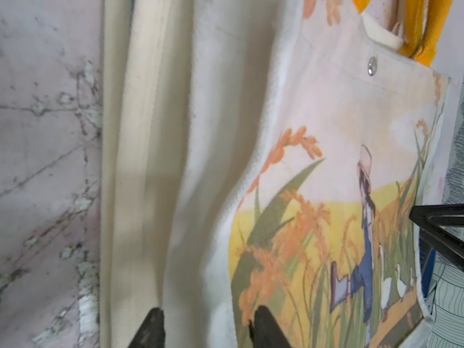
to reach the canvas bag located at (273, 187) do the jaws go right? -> Yes
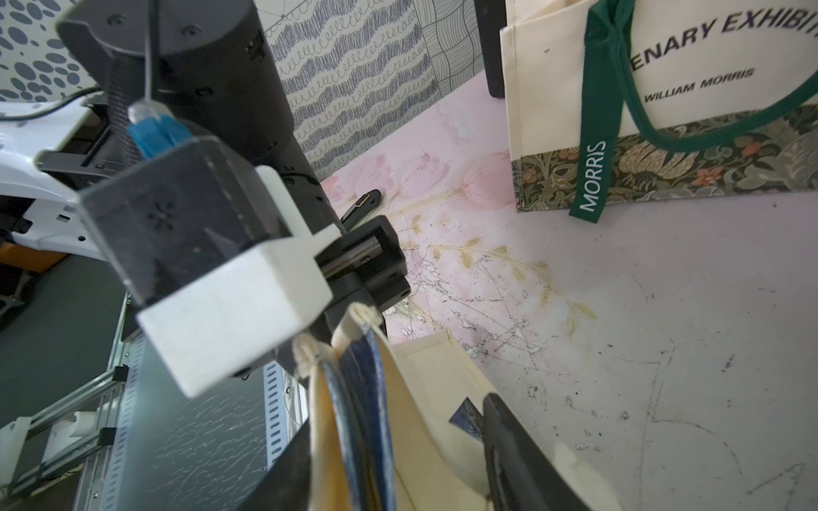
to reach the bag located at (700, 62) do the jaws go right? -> Yes
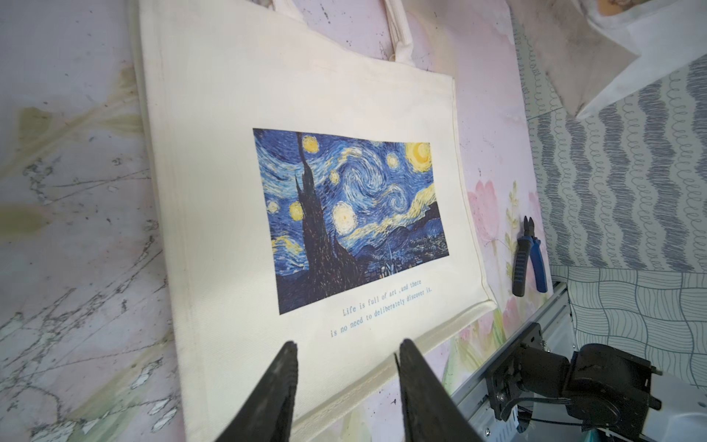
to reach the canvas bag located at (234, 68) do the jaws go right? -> No
